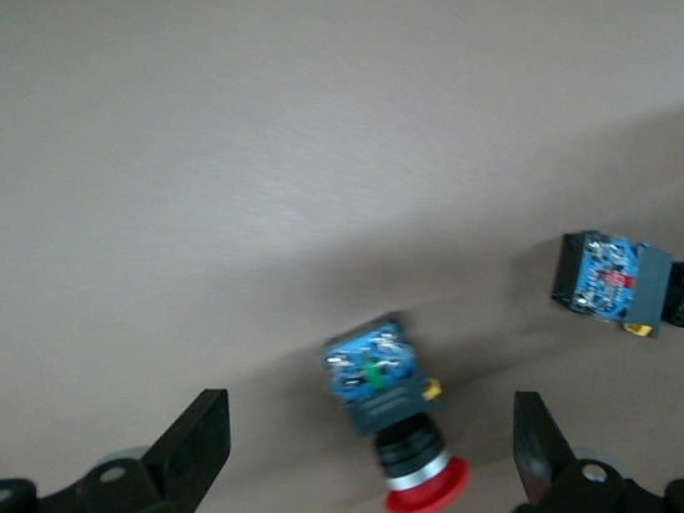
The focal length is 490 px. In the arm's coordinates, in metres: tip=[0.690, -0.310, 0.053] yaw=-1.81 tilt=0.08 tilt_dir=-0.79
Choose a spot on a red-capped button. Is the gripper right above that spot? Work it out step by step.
Red-capped button: at (390, 410)
Where the gripper would land: (374, 368)
Offset right in the image: about 0.006 m
Offset up in the image: about -0.017 m
Image right, in the arm's axes = (cos(yaw), sin(yaw)) = (cos(-1.81), sin(-1.81)) = (-0.237, -0.972)
Image up, in the arm's axes = (-sin(yaw), cos(yaw)) = (0.972, -0.237)
Move = offset right * image right + offset up * image up = 0.006 * (-0.237, -0.972) + (-0.017) * (0.972, -0.237) = (-0.018, -0.002) m
Target = tip + move = (0.690, -0.310) + (-0.018, -0.002) = (0.672, -0.312) m
Length of the move = sqrt((-0.018)^2 + (-0.002)^2) = 0.018 m
Lined up (within 0.02 m)? 0.018 < 0.02, so yes
